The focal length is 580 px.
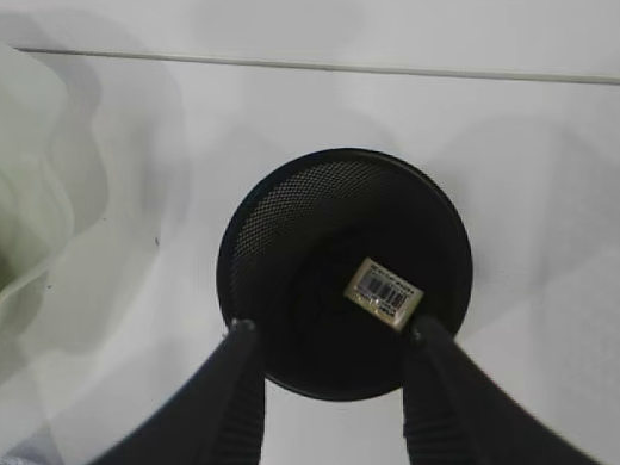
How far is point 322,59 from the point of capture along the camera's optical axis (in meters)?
0.322

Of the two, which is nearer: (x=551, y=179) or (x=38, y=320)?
(x=551, y=179)

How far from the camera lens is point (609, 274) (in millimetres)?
267

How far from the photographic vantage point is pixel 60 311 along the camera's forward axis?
316 mm

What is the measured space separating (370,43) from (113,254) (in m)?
0.179

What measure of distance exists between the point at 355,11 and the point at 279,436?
228 millimetres

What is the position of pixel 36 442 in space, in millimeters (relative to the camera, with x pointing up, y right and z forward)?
(-104, -135, 302)

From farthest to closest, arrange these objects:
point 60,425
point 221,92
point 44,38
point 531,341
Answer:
1. point 44,38
2. point 221,92
3. point 60,425
4. point 531,341

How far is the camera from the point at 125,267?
0.315 metres

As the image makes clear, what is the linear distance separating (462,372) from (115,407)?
0.807 ft

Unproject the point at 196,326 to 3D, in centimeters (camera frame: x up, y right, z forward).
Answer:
(-4.7, -5.7, 30.0)

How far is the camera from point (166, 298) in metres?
0.306

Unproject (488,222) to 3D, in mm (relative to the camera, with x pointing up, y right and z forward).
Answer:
(5, 87, 283)

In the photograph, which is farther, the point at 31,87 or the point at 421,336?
the point at 31,87

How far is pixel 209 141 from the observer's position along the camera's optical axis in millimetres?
323

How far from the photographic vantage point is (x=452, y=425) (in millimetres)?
81

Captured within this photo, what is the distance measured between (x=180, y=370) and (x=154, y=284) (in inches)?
1.83

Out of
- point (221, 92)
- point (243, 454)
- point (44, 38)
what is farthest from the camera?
point (44, 38)

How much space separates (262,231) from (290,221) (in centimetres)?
2.1

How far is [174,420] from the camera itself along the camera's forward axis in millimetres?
83

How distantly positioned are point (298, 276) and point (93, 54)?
19.0cm

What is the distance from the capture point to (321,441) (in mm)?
275
